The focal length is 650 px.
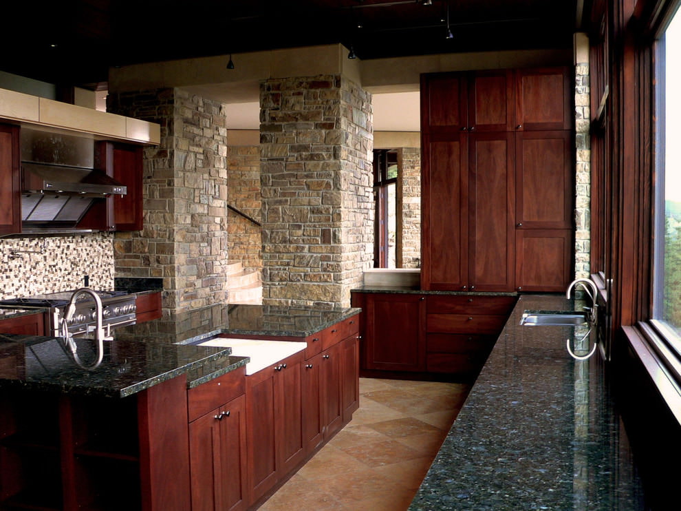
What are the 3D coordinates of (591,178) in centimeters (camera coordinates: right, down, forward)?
(214, -66, 557)

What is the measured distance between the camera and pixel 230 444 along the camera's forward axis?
3.00 m

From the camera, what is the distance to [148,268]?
6340 millimetres

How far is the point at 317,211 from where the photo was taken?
604cm

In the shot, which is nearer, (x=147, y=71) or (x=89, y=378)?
(x=89, y=378)

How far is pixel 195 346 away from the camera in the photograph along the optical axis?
2.99 meters

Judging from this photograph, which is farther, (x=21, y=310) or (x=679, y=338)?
(x=21, y=310)

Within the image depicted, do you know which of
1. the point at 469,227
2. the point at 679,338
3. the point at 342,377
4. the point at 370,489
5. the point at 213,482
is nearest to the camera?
the point at 679,338

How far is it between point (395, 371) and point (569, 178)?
7.86 feet

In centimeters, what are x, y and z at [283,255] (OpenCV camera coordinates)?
(-54, 0, 616)

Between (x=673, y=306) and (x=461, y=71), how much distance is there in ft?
13.8

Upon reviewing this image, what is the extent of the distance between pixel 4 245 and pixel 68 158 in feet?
2.94

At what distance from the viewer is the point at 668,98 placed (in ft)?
7.59

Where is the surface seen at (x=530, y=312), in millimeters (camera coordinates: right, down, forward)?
(1361, 408, 4684)

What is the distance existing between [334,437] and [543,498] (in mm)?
3247

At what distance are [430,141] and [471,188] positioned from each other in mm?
572

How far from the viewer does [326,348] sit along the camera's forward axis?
4238 millimetres

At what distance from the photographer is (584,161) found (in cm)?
560

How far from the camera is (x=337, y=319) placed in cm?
436

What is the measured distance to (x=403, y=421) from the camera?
5008 millimetres

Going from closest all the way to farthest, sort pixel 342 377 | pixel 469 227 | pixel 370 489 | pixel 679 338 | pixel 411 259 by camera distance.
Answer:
pixel 679 338 < pixel 370 489 < pixel 342 377 < pixel 469 227 < pixel 411 259

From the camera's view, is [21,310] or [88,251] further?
[88,251]

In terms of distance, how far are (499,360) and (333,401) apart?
174 centimetres
